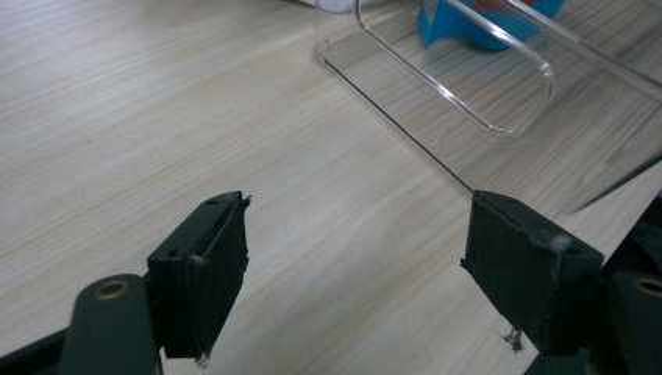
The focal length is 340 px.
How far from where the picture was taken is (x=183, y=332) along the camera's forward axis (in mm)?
68

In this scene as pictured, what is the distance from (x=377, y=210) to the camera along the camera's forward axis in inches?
5.78

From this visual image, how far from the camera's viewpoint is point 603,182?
0.543 feet

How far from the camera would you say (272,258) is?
13.1cm

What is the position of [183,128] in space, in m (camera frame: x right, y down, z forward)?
(-0.070, -0.028, 0.160)

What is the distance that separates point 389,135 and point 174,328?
131 mm

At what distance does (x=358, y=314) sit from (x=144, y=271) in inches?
3.16

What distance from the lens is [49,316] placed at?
0.11 meters

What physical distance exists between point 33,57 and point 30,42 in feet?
0.04

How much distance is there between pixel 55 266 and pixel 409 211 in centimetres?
13.8

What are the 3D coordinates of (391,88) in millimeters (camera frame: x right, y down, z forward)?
(33, -55, 186)

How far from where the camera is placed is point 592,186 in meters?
0.16

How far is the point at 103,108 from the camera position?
0.16 metres

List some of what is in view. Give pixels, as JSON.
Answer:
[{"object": "clear plastic tray", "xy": [469, 100]}]

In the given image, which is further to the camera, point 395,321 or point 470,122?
point 470,122

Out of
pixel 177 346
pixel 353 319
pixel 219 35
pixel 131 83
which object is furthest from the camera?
pixel 219 35

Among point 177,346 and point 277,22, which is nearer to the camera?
point 177,346

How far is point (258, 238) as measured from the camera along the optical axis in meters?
0.14
